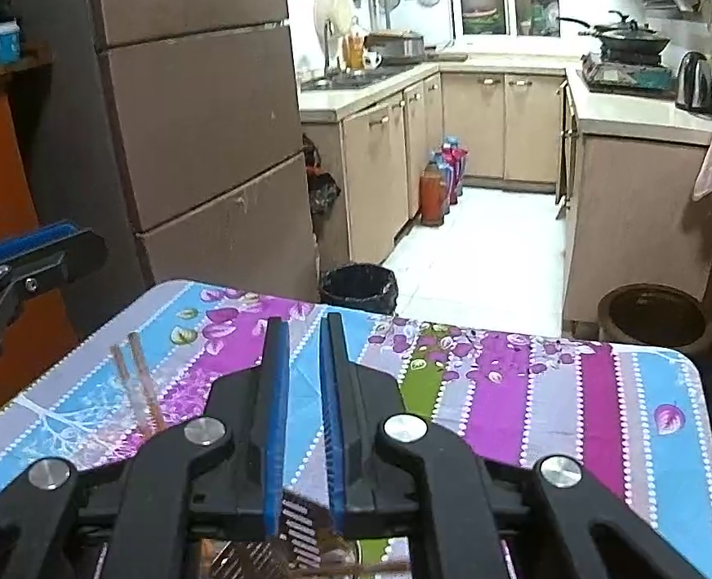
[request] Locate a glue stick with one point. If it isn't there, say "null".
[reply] null
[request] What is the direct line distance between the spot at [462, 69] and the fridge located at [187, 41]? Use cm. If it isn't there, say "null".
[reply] 226
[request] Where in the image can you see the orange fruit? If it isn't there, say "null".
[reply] null
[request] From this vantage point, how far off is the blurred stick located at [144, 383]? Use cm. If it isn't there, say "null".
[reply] 56
